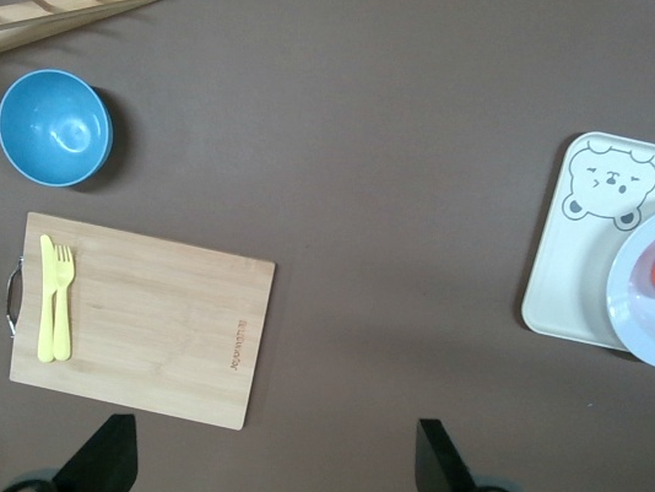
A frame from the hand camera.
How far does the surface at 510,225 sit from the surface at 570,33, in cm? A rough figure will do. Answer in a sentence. Measured in 3D, the distance from the surface at 570,33 to the surface at 510,225 is 24 centimetres.
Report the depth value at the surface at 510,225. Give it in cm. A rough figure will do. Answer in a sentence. In camera coordinates, the surface at 510,225 has a depth of 63 centimetres.
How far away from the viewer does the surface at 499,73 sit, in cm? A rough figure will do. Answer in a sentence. Relative to the camera, the surface at 499,73 sits at a depth of 61 centimetres.
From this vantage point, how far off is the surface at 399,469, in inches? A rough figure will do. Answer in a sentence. The depth of the surface at 399,469 is 26 inches.
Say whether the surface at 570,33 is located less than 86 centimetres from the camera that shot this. yep
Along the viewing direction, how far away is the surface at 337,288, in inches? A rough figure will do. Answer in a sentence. Looking through the camera, the surface at 337,288 is about 25 inches away.
